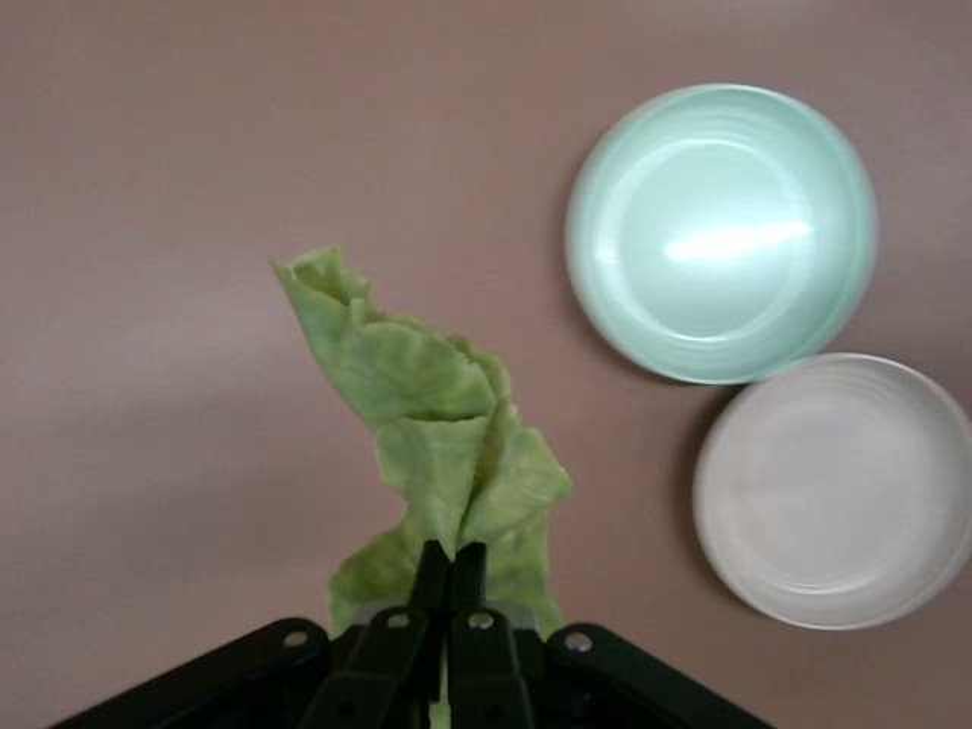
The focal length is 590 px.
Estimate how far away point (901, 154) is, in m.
0.41
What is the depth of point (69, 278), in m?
0.43
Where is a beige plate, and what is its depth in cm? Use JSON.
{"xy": [836, 495], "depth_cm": 42.7}
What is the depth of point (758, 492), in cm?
42.9
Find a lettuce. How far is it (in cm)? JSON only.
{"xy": [433, 433], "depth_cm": 14.4}
